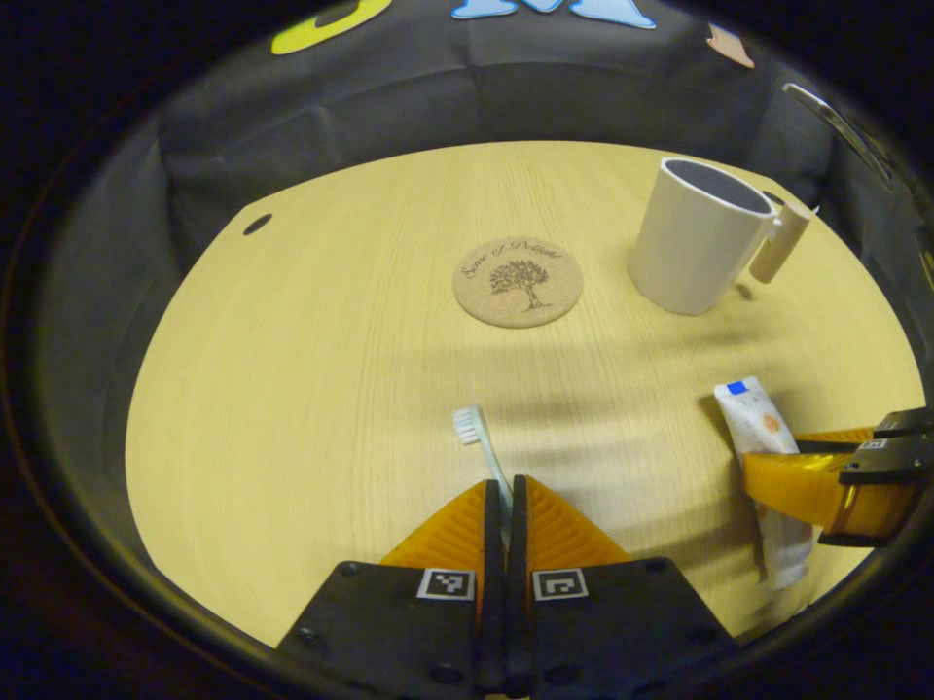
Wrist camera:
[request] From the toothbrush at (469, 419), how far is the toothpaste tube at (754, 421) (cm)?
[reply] 17.9 centimeters
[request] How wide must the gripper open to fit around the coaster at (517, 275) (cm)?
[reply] 10.4 centimeters
